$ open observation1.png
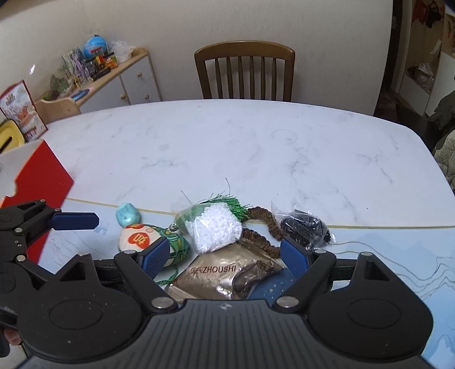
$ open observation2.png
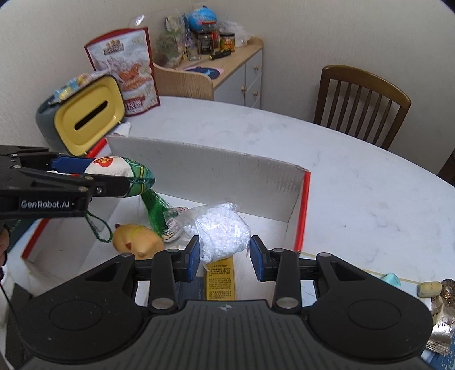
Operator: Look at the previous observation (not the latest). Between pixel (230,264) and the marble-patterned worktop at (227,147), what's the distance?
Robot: I get 20.9 centimeters.
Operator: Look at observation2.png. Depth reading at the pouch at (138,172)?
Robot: 20.0 centimeters or so.
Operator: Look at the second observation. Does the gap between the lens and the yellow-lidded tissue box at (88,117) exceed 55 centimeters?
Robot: No.
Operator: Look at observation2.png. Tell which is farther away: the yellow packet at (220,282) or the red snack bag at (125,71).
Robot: My answer is the red snack bag.
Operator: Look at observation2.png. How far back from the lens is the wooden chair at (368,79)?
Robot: It's about 68.1 centimeters away.
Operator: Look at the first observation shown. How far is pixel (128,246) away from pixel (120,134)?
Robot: I'd say 32.0 centimeters.
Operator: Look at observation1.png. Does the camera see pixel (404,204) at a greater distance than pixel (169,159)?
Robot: No.
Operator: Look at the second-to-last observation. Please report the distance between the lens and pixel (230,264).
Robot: About 18.0 centimeters from the camera.
